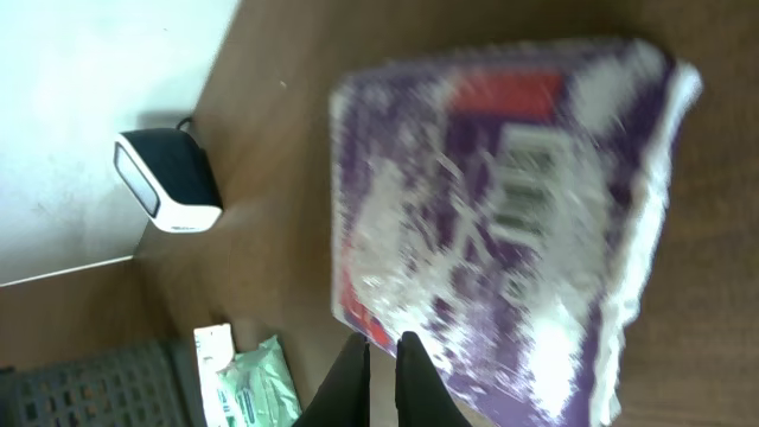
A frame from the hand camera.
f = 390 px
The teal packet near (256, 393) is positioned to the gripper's left.
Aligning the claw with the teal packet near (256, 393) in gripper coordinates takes 12.0 centimeters left and 25.1 centimeters down.
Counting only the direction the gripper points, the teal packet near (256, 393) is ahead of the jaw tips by 19.9 centimeters.
